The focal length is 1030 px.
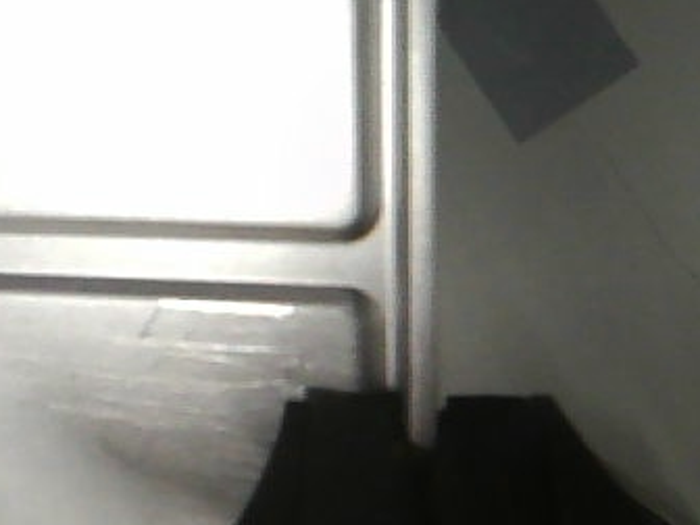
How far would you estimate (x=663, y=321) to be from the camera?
1047 mm

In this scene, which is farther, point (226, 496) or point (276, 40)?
point (226, 496)

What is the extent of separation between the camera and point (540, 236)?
1062 millimetres

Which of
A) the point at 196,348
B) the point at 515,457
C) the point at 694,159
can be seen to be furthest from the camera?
the point at 694,159

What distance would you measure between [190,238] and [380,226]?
2.1cm

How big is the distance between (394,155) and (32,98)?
0.041m

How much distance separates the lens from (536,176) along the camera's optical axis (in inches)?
41.78

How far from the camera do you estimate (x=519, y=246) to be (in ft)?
3.490

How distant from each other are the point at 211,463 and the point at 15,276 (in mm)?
34

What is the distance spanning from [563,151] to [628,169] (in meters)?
0.069

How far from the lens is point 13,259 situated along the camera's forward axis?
12.3cm

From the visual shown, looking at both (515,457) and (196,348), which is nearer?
(515,457)

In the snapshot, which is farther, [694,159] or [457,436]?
[694,159]

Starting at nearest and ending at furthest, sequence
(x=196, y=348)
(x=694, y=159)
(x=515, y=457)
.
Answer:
(x=515, y=457), (x=196, y=348), (x=694, y=159)

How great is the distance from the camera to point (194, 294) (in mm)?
119

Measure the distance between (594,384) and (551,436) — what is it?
0.986 metres

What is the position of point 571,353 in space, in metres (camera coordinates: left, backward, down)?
(-0.229, -1.061, 0.094)

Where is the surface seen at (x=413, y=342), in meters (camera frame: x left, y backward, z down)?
(-0.007, -0.118, 0.009)

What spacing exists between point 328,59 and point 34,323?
0.158 feet

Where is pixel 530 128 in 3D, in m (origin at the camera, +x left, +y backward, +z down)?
(-0.188, -1.057, -0.140)

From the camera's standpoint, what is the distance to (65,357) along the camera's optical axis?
0.127 meters

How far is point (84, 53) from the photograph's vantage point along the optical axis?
0.113 m

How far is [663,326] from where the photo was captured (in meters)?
1.047
